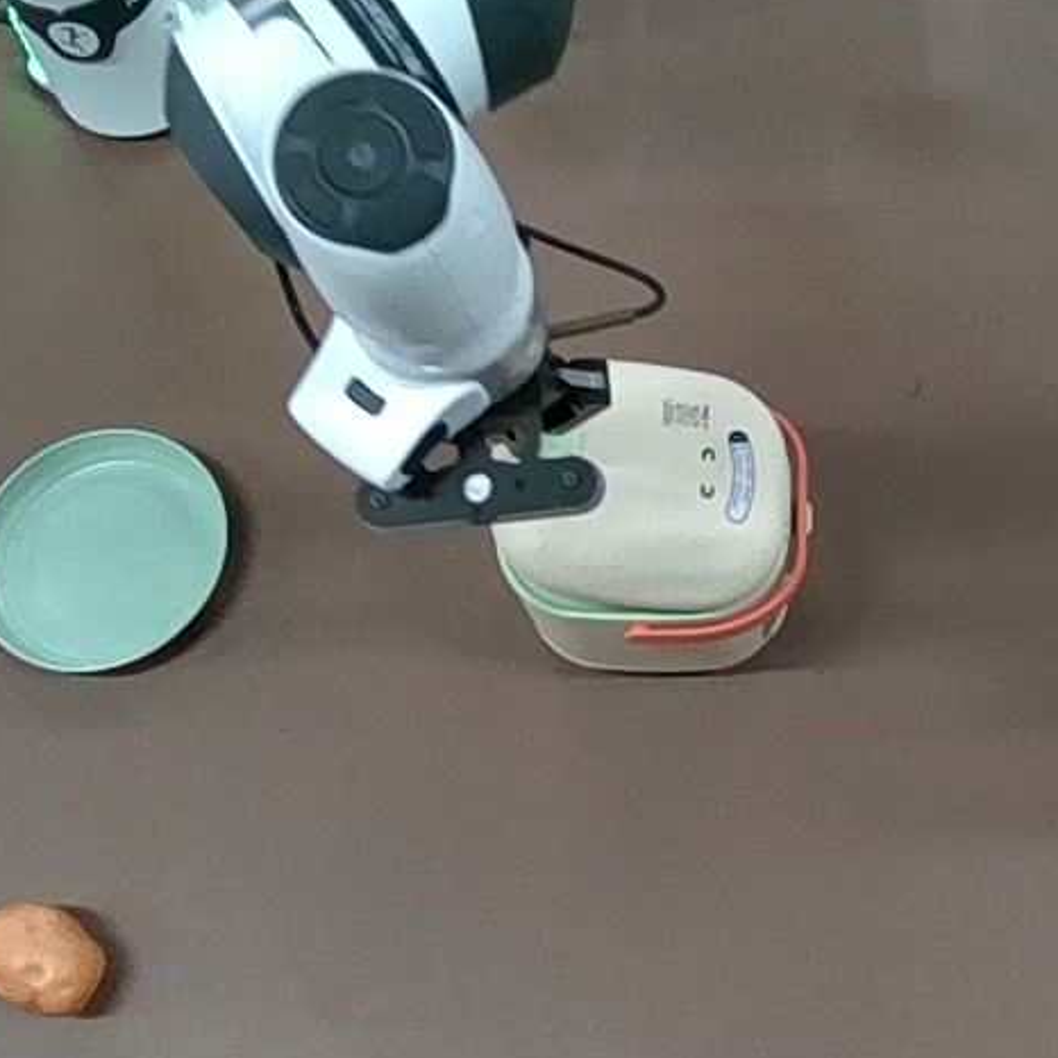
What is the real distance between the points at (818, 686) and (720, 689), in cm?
7.3
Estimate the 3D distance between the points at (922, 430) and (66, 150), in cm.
77.8
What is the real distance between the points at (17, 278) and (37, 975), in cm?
59.1
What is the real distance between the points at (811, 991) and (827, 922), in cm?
4.8
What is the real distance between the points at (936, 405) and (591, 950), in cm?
49.7
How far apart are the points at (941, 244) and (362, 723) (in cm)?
60.6
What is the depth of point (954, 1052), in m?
1.017
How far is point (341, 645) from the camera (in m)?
1.137
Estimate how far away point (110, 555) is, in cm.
115.8
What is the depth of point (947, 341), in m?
1.212
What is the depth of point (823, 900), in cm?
105.7
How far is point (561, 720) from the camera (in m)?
1.108
